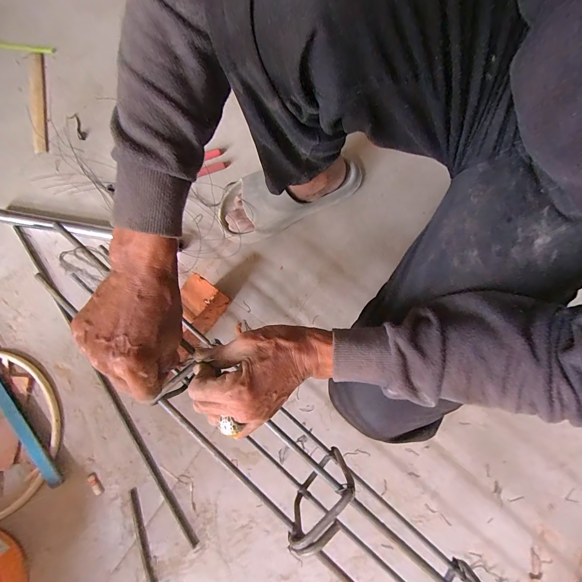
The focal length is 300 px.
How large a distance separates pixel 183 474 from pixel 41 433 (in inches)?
9.42

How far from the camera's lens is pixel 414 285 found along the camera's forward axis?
1.034ft

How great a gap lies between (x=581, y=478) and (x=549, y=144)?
1.852ft

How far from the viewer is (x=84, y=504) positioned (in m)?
0.471

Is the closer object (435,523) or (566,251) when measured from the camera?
(566,251)

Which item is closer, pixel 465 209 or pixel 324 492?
pixel 465 209

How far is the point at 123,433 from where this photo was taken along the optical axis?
0.493 metres

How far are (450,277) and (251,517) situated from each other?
46.5cm

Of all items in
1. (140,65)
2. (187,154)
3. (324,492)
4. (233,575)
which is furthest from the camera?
(233,575)

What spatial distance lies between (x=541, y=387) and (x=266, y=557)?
1.523ft

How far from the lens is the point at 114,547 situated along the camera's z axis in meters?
0.460

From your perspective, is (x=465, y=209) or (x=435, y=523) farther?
(x=435, y=523)

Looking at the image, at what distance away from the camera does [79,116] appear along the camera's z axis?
60.4cm

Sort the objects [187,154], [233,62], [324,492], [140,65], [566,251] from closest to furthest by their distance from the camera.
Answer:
[233,62]
[140,65]
[187,154]
[566,251]
[324,492]

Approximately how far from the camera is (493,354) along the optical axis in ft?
0.811

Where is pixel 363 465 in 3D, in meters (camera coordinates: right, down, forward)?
(0.117, 0.281, 0.484)

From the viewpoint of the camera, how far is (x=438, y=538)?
1.538 feet

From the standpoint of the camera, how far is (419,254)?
12.76 inches

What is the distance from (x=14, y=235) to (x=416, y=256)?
2.268 feet

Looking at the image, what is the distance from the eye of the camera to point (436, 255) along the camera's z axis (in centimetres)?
30.4

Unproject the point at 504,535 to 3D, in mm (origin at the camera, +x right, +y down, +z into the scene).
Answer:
(330, 379, 464)

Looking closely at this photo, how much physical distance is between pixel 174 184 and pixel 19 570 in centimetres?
59.5

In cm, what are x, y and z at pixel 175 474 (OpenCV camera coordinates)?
(-18.6, 29.4, 48.2)
